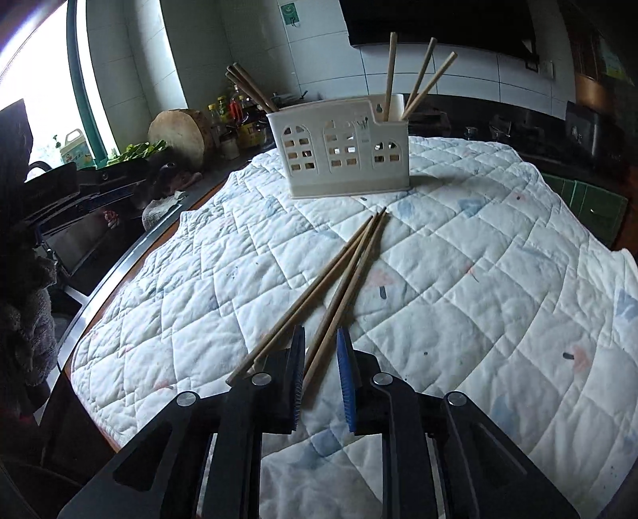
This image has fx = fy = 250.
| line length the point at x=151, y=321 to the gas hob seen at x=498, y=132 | 100.1 cm. |
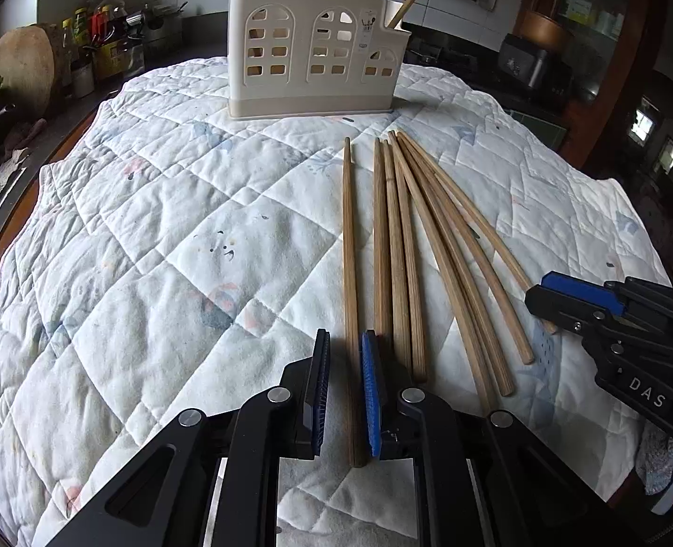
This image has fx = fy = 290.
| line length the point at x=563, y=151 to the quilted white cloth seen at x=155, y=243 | 139.3 cm. |
